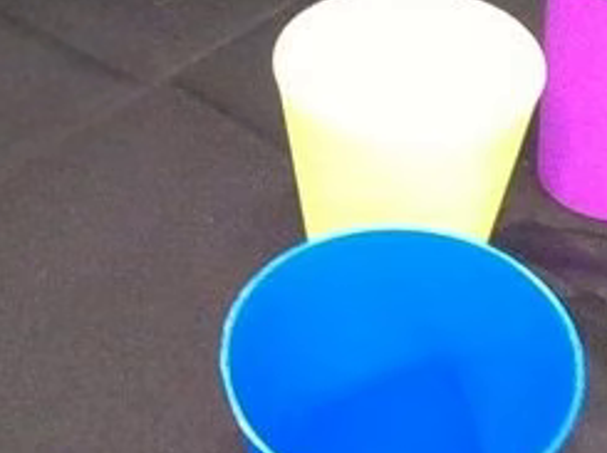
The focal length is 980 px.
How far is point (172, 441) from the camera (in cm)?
25.7
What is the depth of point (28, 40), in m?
0.382
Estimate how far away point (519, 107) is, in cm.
22.0
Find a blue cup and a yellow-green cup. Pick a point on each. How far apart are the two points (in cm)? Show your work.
Blue cup: pixel (402, 367), depth ≈ 21.8 cm
Yellow-green cup: pixel (407, 82), depth ≈ 25.3 cm
Difference in the image plane ≈ 7.2 cm
Depth difference = 25.3 − 21.8 = 3.5 cm
Straight-line distance = √(difference in the image plane² + depth difference²) = √(7.2² + 3.5²) = 8.0 cm
